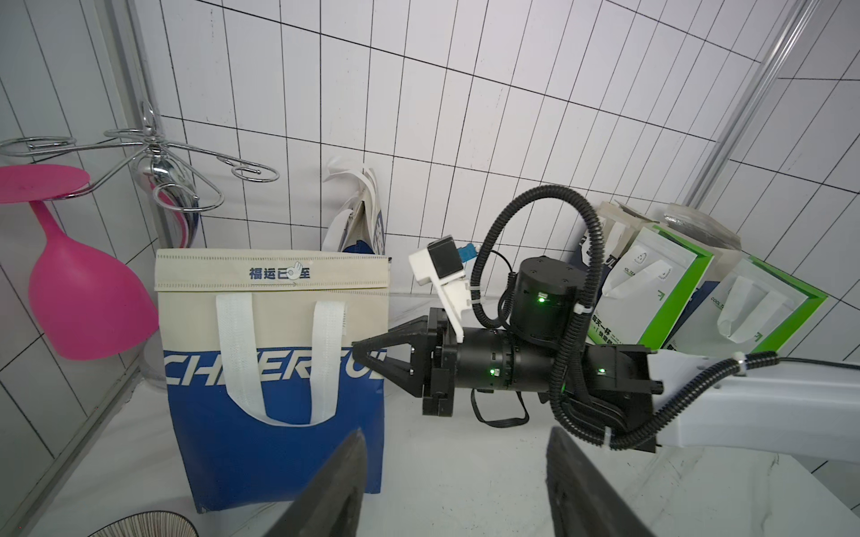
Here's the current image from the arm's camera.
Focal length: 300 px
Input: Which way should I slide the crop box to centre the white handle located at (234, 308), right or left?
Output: left
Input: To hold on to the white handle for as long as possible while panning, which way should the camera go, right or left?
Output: left
